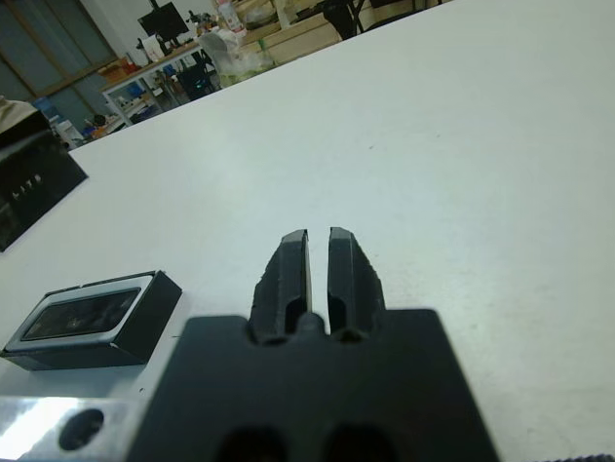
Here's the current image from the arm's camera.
(1) Find any box and give the pixel.
Solution: (96, 319)
(2) Please estimate how far the spot at pixel (318, 40) lies from the spot at pixel (190, 168). Reply in plain English.
Solution: Estimated: 93.0 inches.
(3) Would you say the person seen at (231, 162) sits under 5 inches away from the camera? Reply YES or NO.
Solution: I can't see the person here.
